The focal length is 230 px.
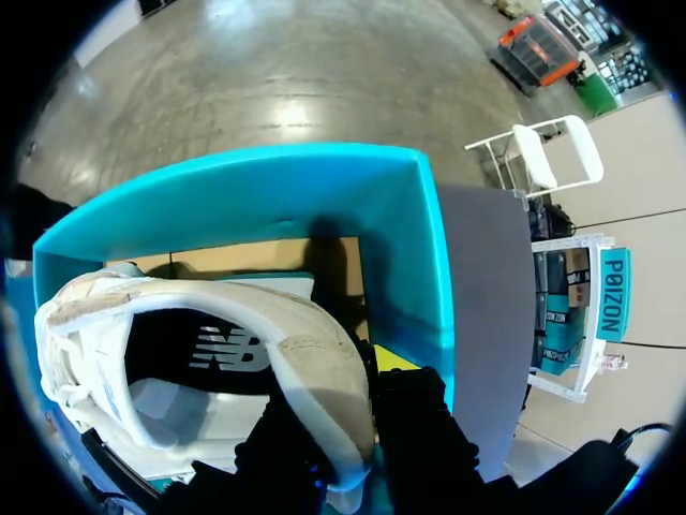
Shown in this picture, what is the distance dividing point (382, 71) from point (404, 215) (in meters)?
1.69

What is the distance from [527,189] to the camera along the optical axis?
56.64 inches

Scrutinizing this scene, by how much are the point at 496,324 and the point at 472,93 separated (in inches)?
80.85

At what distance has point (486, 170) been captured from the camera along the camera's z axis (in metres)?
1.29

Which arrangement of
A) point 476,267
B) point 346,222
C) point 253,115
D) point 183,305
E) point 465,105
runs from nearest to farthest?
point 183,305 → point 346,222 → point 476,267 → point 253,115 → point 465,105

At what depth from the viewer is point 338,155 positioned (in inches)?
3.75

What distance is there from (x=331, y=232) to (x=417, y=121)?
135.4 cm

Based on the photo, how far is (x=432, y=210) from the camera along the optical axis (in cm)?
10.4

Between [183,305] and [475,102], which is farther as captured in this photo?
[475,102]

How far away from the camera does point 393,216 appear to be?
0.465ft

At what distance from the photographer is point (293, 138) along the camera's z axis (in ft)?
3.27

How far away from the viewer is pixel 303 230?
0.20 m

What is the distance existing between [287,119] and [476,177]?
1.20 m

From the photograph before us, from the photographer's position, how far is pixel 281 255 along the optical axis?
216mm

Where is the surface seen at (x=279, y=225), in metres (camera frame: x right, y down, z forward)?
(-0.065, -0.031, 0.175)

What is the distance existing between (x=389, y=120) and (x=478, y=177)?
68.1 cm

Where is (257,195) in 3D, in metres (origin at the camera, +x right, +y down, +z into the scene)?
(-0.058, -0.039, 0.118)

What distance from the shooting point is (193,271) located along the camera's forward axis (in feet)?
0.63

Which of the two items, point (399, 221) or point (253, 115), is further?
point (253, 115)

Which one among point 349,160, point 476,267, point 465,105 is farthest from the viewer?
point 465,105

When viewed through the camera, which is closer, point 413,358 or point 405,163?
point 405,163

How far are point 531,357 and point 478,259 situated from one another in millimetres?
255

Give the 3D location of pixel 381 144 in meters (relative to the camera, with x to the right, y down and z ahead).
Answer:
(0.125, -0.651, 1.106)
